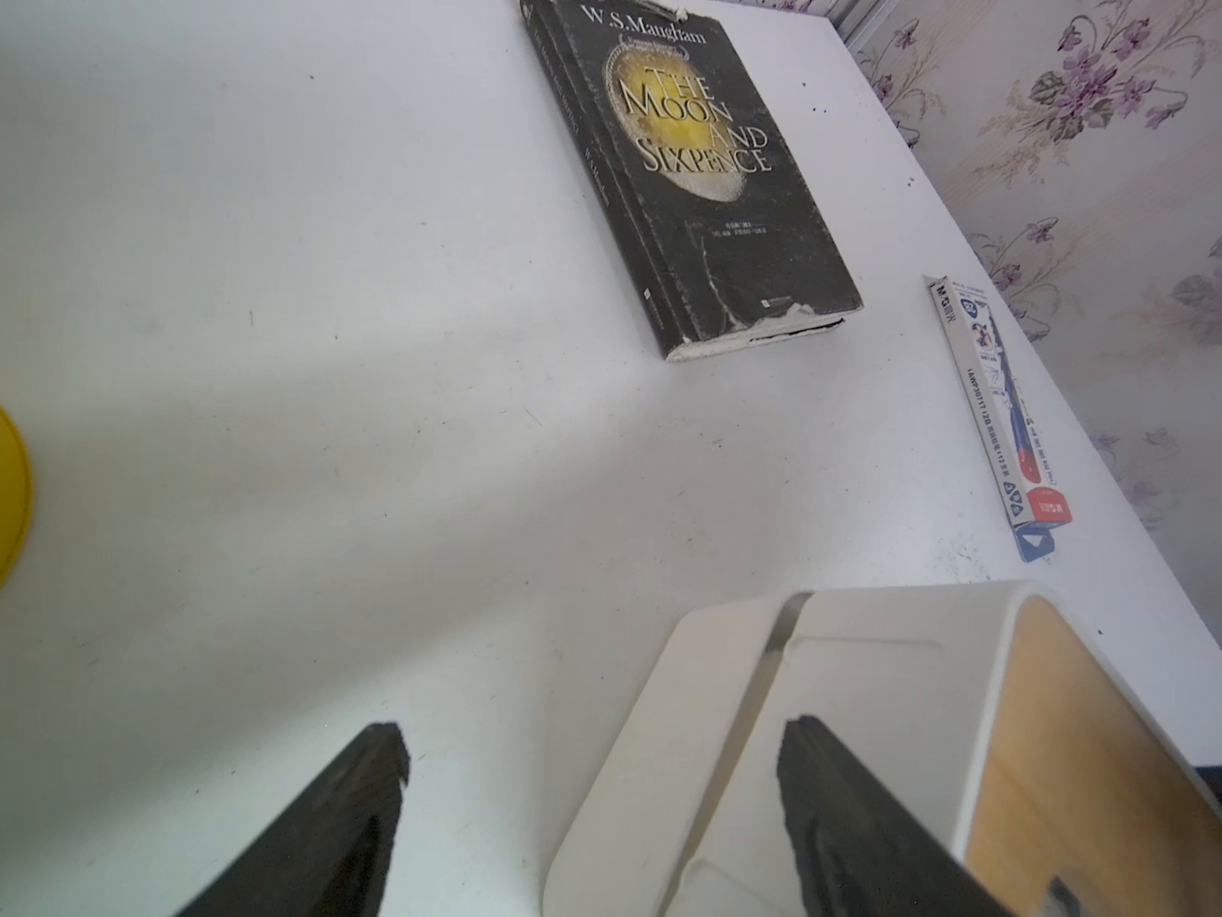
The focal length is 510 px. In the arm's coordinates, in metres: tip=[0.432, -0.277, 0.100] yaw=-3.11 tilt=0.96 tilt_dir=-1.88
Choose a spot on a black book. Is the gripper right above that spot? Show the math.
Black book: pixel (703, 175)
Going straight down, the gripper lands at: (479, 721)
Error right in the picture ≈ 0.100 m
Error up in the picture ≈ 0.261 m
Picture right, in the arm's axes = (cos(yaw), sin(yaw)) = (cos(-3.11), sin(-3.11)) = (-1.000, -0.032)
Picture up, in the arm's axes = (-sin(yaw), cos(yaw)) = (0.032, -1.000)
Move = error right × picture right + error up × picture up = 0.100 × (-1.000, -0.032) + 0.261 × (0.032, -1.000) = (-0.092, -0.264) m
Target = tip + move = (0.432, -0.277) + (-0.092, -0.264) = (0.340, -0.541) m
Length of the move = √((-0.092)² + (-0.264)²) = 0.280 m
Lined up (within 0.02 m)? 0.280 ≥ 0.02, so no
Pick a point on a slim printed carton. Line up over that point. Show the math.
Slim printed carton: pixel (1001, 413)
Going straight down, the gripper lands at: (479, 721)
Error right in the picture ≈ 0.351 m
Error up in the picture ≈ 0.175 m
Picture right, in the arm's axes = (cos(yaw), sin(yaw)) = (cos(-3.11), sin(-3.11)) = (-1.000, -0.032)
Picture up, in the arm's axes = (-sin(yaw), cos(yaw)) = (0.032, -1.000)
Move = error right × picture right + error up × picture up = 0.351 × (-1.000, -0.032) + 0.175 × (0.032, -1.000) = (-0.345, -0.186) m
Target = tip + move = (0.432, -0.277) + (-0.345, -0.186) = (0.087, -0.463) m
Length of the move = √((-0.345)² + (-0.186)²) = 0.392 m
Lined up already (within 0.02 m)? 0.392 ≥ 0.02, so no
